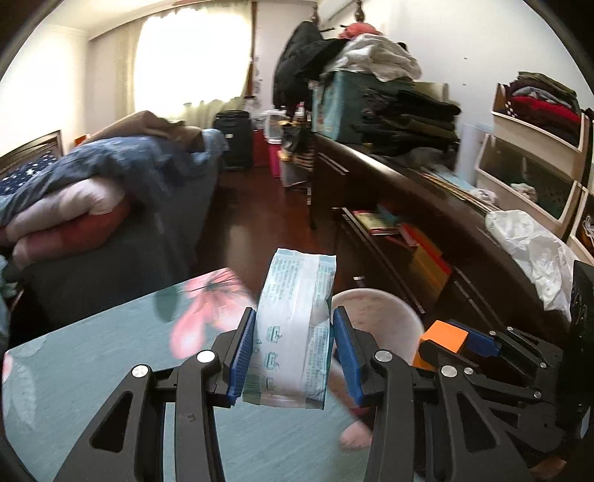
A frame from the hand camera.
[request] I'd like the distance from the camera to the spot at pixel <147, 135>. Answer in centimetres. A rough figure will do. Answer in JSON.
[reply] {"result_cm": 48}
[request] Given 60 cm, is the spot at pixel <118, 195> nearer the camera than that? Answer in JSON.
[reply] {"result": true}
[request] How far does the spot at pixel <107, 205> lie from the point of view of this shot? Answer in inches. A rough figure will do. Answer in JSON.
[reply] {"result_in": 14}
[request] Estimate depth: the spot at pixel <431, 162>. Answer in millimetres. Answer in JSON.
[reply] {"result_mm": 593}
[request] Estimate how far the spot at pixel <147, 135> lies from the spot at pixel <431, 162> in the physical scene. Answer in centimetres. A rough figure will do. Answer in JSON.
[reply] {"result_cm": 86}
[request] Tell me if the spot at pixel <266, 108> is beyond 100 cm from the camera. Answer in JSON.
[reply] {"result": true}
